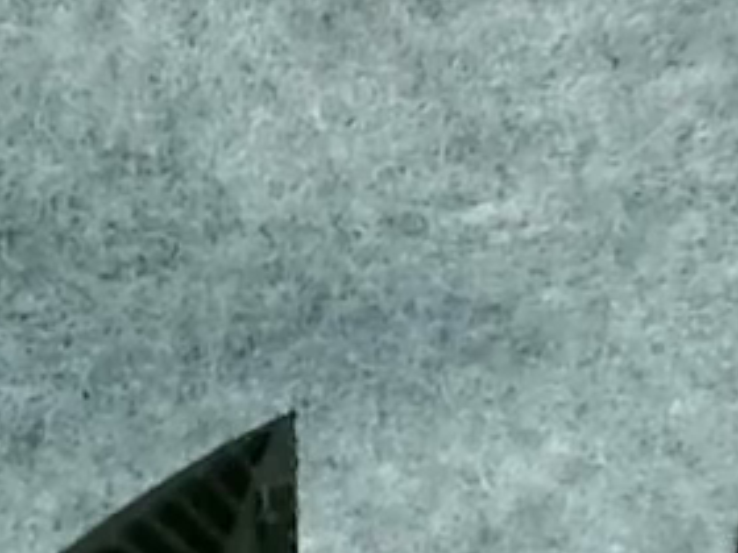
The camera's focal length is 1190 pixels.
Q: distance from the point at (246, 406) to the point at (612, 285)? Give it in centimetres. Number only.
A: 5
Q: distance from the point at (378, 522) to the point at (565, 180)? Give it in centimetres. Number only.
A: 5
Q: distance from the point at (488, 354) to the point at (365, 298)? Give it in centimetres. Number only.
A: 2
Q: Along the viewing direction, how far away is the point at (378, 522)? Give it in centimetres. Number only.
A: 16
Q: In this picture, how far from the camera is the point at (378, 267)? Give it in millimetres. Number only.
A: 159
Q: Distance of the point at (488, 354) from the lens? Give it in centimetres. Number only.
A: 16
